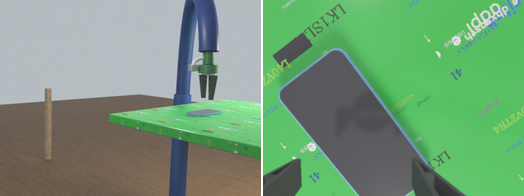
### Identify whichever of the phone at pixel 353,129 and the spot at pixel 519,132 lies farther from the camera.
the spot at pixel 519,132

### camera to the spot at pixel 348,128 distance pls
0.141 m

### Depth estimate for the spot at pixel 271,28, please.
0.136 m

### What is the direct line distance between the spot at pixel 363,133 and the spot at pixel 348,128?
0.013 m

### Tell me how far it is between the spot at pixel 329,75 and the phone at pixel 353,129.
0.049 m

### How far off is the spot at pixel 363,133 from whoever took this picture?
0.142 m

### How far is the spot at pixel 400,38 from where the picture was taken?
0.146 m

